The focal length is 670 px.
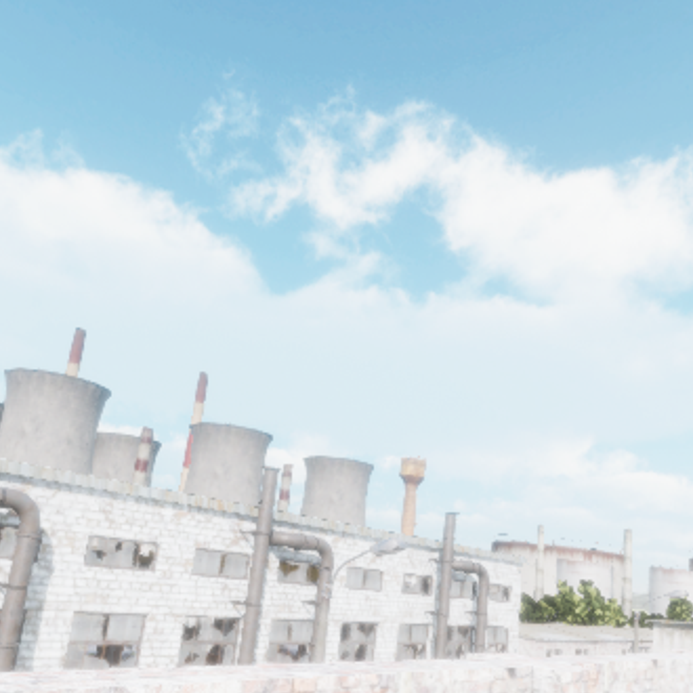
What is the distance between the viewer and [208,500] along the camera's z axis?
1008 inches

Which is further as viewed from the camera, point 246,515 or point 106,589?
point 246,515

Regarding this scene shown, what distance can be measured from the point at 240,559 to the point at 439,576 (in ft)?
37.0

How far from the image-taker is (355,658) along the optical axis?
162 feet

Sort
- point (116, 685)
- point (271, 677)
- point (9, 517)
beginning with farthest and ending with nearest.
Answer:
1. point (9, 517)
2. point (271, 677)
3. point (116, 685)

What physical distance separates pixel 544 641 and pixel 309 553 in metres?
40.1

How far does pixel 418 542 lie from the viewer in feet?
116

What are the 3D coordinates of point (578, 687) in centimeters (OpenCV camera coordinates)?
(157, 237, 444)

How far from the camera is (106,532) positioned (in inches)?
883

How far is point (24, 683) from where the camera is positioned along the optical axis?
6.86 ft

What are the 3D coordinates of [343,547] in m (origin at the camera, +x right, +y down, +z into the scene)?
(-0.22, 9.91, 31.28)

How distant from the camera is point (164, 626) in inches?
927

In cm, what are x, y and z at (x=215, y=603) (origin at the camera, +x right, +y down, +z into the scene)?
(-523, 1040, 2536)

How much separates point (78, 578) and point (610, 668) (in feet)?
66.6

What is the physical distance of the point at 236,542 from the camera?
2657 centimetres

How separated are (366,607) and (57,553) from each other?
16.3m

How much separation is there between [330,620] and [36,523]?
15.5 meters

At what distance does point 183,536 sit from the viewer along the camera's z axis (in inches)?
975

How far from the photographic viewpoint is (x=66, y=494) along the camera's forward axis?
21.6m

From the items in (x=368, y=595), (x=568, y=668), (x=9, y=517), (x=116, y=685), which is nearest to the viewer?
(x=116, y=685)

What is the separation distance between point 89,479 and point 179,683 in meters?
21.5

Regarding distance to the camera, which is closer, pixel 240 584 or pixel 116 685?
pixel 116 685

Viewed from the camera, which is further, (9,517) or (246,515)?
(246,515)
